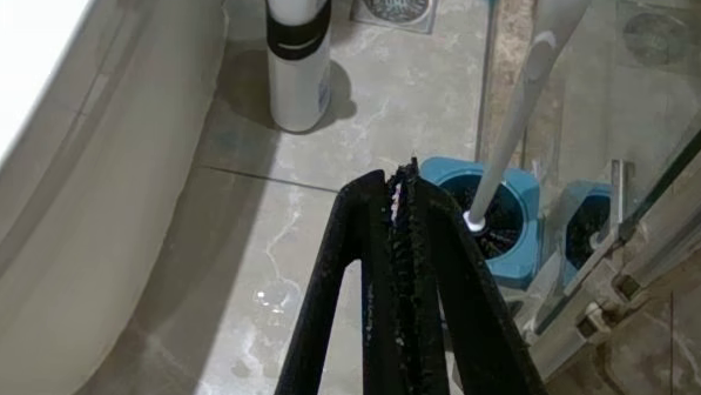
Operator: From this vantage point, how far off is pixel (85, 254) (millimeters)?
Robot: About 672 mm.
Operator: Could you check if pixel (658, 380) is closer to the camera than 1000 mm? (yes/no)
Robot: Yes.
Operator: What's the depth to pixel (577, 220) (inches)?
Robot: About 20.9 in.
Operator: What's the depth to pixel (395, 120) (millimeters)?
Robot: About 879 mm.
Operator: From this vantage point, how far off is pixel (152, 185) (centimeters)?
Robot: About 76.7 cm.
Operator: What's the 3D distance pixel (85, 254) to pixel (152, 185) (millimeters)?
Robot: About 120 mm.
